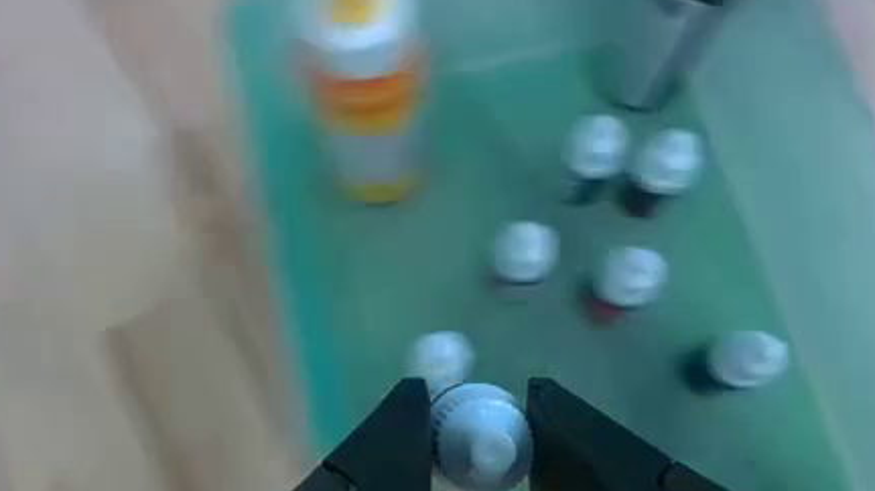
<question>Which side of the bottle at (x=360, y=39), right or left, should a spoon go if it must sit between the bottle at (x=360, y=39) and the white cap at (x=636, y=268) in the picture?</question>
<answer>right</answer>
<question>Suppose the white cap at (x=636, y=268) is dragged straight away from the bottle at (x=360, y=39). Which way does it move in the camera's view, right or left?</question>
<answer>right</answer>
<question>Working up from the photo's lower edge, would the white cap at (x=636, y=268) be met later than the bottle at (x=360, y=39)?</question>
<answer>no</answer>
